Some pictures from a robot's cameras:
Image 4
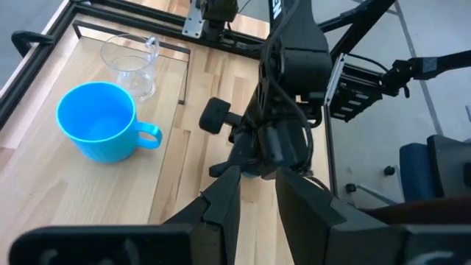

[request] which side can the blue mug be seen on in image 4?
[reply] left
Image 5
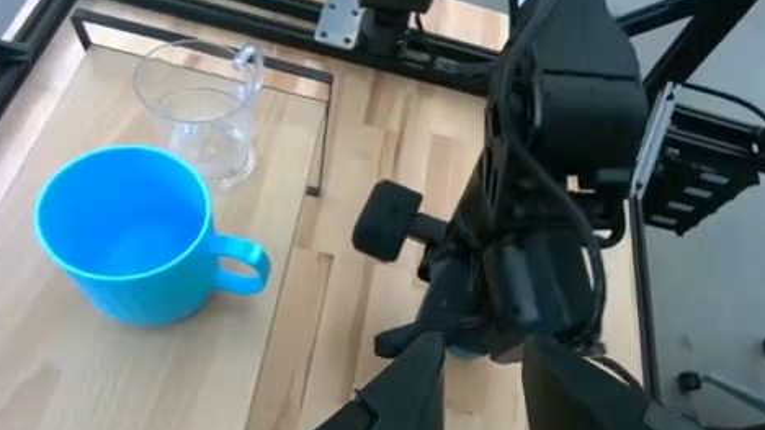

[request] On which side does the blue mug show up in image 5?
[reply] left
